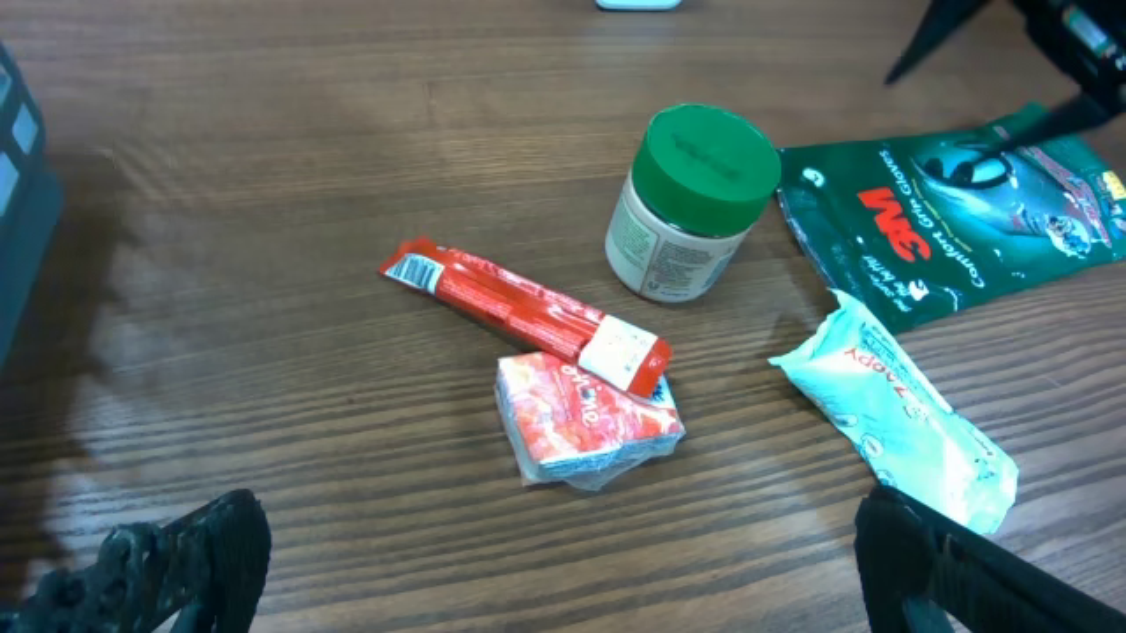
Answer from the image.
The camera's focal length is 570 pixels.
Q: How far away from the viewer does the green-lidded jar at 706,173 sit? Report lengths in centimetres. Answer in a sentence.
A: The camera is 25.4cm from the green-lidded jar at 706,173.
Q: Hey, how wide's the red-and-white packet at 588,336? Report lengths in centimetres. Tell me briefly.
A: About 2.5cm.
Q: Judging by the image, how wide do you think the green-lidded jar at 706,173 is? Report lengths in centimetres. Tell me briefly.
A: Best guess: 6.1cm.
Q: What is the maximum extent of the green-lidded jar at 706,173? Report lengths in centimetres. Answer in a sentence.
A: I'd put the green-lidded jar at 706,173 at 10.0cm.
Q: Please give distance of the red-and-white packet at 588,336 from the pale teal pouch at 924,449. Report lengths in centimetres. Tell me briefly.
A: Estimated: 17.1cm.
